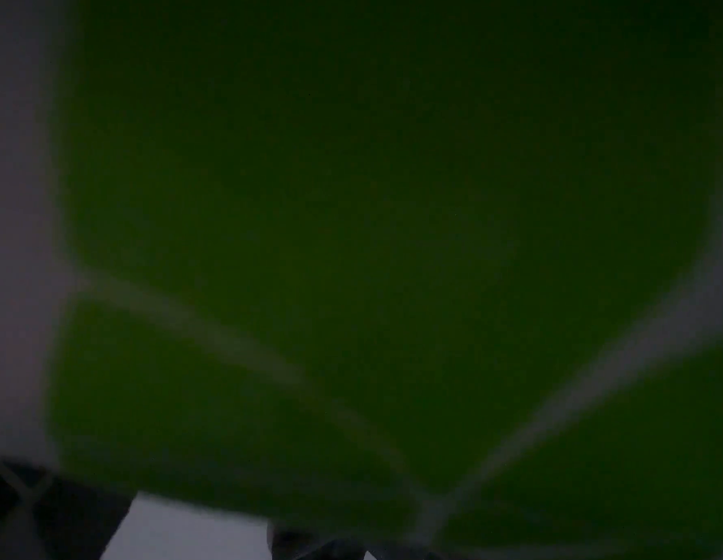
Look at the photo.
Using depth, how far is the point at (182,543) from the point at (319,546)? No need to be exact.
about 9 cm
Where along the depth axis is the point at (182,543), counting from the camera? No need to be exact.
about 22 cm
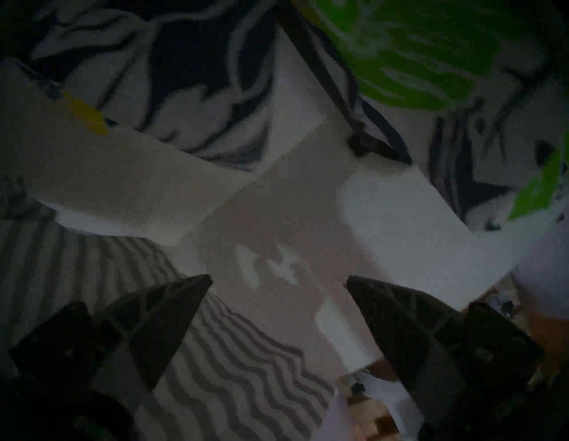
Using depth, how far is the point at (426,259) from the point at (261,219)? No need to be exact.
about 39 cm
Where along the depth axis is the point at (321,348), counting from the camera? No need to be exact.
about 43 cm
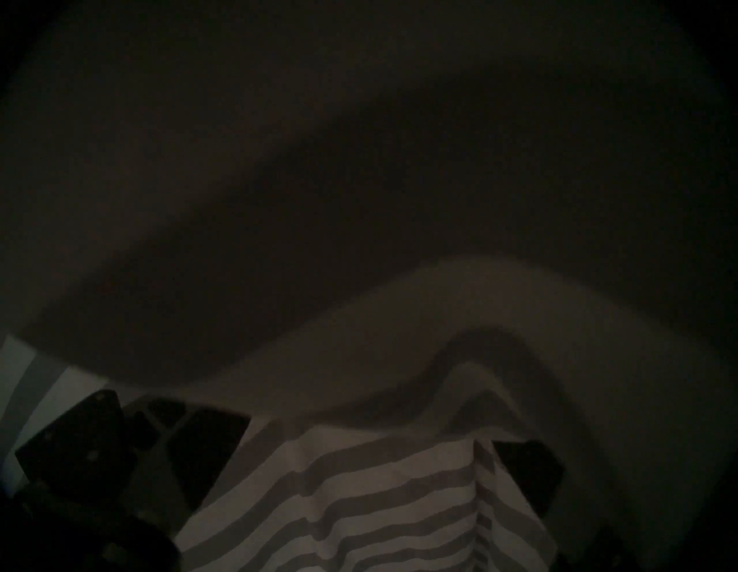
Where along the depth axis is the point at (557,504), counting from the camera? No need to be exact.
about 6 cm
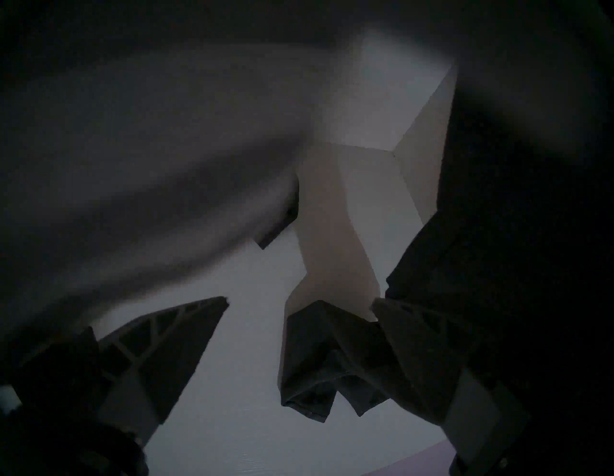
Where along the depth axis is the point at (266,285), counting from the camera? No need to be exact.
about 30 cm
